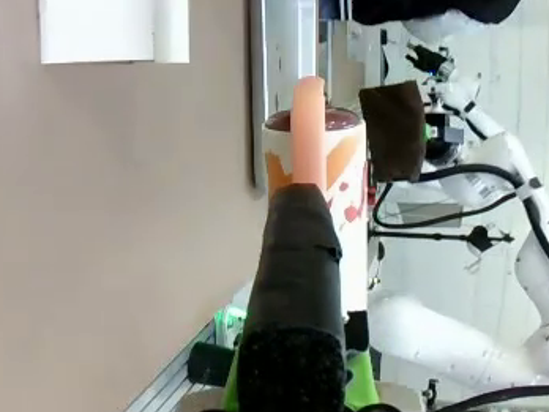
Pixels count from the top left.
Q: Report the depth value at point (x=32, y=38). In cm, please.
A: Roughly 37.4 centimetres.
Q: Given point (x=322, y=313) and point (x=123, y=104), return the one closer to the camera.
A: It's point (x=322, y=313).
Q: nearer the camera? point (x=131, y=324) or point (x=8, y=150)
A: Looks like point (x=8, y=150).
